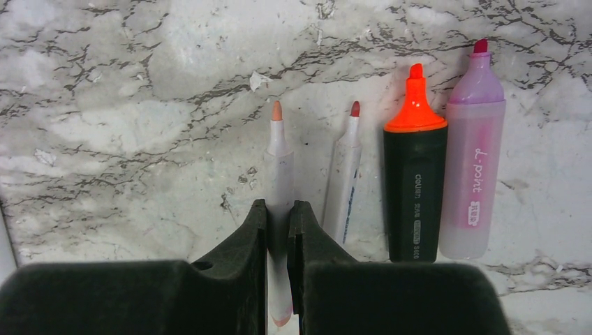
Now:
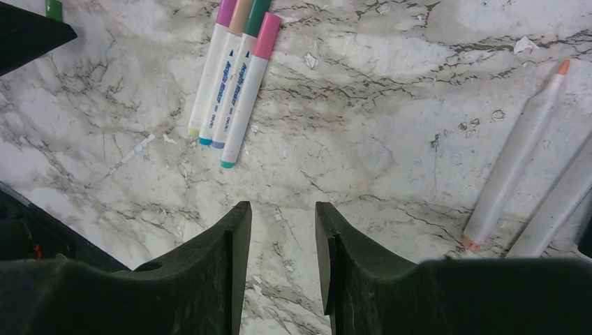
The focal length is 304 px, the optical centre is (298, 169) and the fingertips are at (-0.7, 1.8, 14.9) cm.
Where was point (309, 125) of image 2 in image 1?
[87, 228]
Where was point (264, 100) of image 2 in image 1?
[17, 217]
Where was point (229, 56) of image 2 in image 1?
out of view
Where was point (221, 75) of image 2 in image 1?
out of view
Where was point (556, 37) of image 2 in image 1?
[282, 65]
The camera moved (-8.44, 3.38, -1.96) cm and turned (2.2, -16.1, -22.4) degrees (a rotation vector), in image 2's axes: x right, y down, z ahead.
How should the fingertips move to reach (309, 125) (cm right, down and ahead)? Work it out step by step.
In image 1: (87, 228)
Lens distortion: small
With the camera's turn undone = (87, 228) rotated by (-2.2, 16.1, 22.4) degrees = (186, 172)
Shift in x = 186 − 309 = -123 px
Pixels from centre = 186 − 298 = -112 px
Depth = (focal length × move right − pixels from centre × move ahead) / shift = (304 × (-8.44) − (-112) × (-1.96)) / (-123) = (-2565.76 − 219.52) / (-123) = -2785.28 / (-123) = 22.6 cm
Right of the camera = (x − centre x) × depth / focal length = (309 − 298) × 22.6 / 304 = 0.8 cm
Down from the camera = (y − centre y) × depth / focal length = (125 − 169) × 22.6 / 304 = -3.3 cm
Offset = (right, down, depth) − fingertips = (0.8, -3.3, 22.6) − (-0.7, 1.8, 14.9) = (1.5, -5.1, 7.7) cm
Between the fingers? no
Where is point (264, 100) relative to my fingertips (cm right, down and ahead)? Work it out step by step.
In image 1: (17, 217)
Lens distortion: small
With the camera's turn undone = (17, 217) rotated by (-2.2, 16.1, 22.4) degrees = (144, 143)
Shift in x = 144 − 264 = -120 px
Pixels from centre = 144 − 298 = -154 px
Depth = (focal length × move right − pixels from centre × move ahead) / shift = (304 × (-8.44) − (-154) × (-1.96)) / (-120) = (-2565.76 − 301.84) / (-120) = -2867.6 / (-120) = 23.9 cm
Right of the camera = (x − centre x) × depth / focal length = (264 − 298) × 23.9 / 304 = -2.7 cm
Down from the camera = (y − centre y) × depth / focal length = (100 − 169) × 23.9 / 304 = -5.4 cm
Offset = (right, down, depth) − fingertips = (-2.7, -5.4, 23.9) − (-0.7, 1.8, 14.9) = (-2.0, -7.2, 9.0) cm
Between the fingers? no
